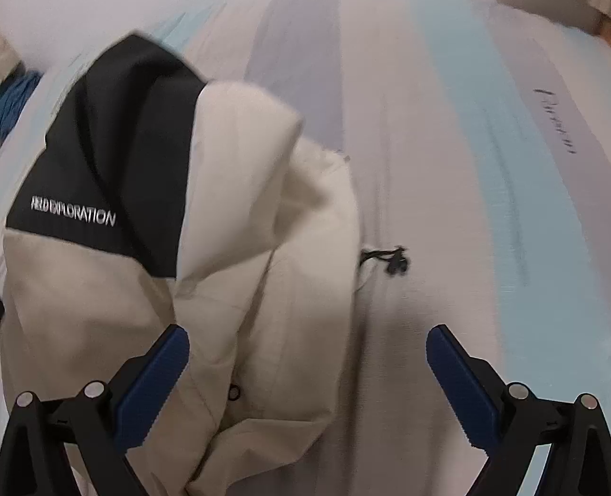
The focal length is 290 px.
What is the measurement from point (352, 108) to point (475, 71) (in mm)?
235

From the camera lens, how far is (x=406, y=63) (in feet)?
1.190

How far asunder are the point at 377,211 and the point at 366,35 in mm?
352

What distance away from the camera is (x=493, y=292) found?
0.219 metres

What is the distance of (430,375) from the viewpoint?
0.196 meters

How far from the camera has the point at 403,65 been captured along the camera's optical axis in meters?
0.361

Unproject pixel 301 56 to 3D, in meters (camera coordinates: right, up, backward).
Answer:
(-0.007, 0.302, -0.393)

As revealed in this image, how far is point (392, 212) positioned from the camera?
26.7cm

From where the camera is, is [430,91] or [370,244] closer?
[370,244]

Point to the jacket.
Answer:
(189,233)

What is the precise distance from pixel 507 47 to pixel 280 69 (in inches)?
17.46

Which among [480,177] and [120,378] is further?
[480,177]

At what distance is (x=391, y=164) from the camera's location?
293 mm

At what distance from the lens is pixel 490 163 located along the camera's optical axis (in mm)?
281

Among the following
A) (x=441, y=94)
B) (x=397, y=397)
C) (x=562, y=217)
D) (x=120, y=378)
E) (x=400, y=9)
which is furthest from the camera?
(x=400, y=9)

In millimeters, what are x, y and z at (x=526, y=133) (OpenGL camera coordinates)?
(302, 158, -297)

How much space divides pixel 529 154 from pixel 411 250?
9.17 inches

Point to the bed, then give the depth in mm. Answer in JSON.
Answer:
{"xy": [469, 203], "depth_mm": 261}

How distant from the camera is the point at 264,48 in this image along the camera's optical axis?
41.4 centimetres
